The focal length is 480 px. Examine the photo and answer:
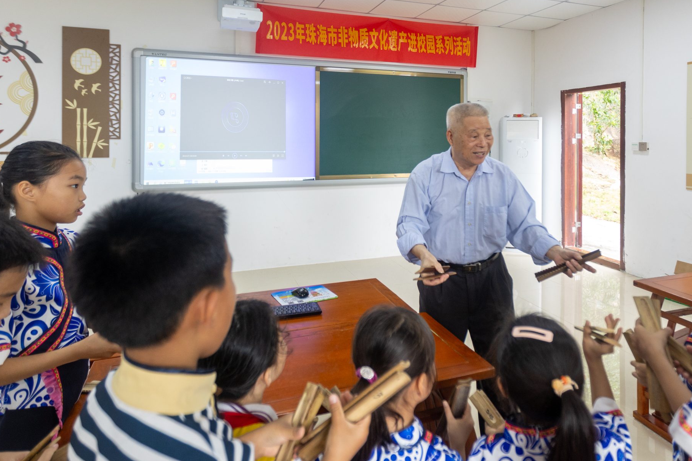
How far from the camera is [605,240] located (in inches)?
258

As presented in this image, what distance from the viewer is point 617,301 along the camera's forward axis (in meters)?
4.16

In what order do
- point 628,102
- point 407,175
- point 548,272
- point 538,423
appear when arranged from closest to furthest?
1. point 538,423
2. point 548,272
3. point 628,102
4. point 407,175

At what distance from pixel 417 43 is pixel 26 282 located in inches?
195

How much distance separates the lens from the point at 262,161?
5222mm

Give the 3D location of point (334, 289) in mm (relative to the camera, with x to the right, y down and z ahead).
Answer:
(-51, 285, 2394)

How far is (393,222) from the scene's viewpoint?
19.2 ft

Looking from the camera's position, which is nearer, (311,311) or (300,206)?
(311,311)

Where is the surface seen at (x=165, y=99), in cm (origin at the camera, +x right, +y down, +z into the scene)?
(-178, -132, 483)

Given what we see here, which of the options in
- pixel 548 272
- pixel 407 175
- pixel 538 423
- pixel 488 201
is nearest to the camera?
pixel 538 423

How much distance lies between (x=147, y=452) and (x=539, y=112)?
6.41m

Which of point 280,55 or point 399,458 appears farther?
point 280,55

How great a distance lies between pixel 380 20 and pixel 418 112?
1140mm

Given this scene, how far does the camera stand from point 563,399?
974mm

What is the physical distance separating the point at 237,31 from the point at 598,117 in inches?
227

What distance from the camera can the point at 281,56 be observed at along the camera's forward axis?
514cm

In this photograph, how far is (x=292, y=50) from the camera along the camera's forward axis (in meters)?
5.06

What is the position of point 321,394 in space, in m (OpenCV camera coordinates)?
(-0.04, 0.27, 0.83)

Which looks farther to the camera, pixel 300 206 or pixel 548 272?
pixel 300 206

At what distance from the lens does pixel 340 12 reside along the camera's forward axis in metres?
5.16

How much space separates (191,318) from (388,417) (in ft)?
1.88

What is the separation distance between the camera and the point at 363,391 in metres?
0.79

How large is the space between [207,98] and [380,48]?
2002mm
